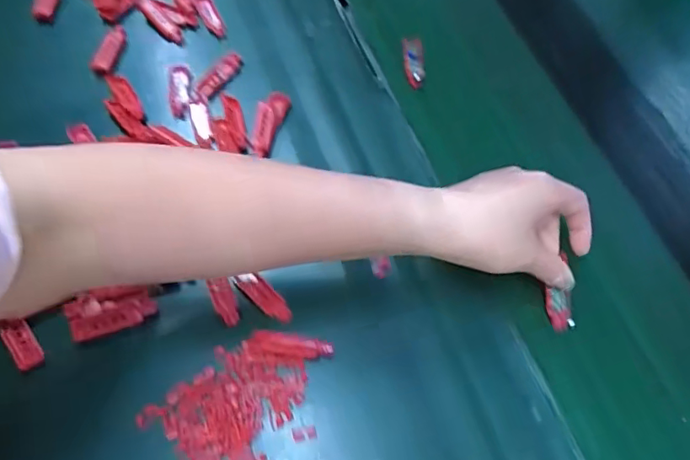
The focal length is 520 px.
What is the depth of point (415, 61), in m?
0.472
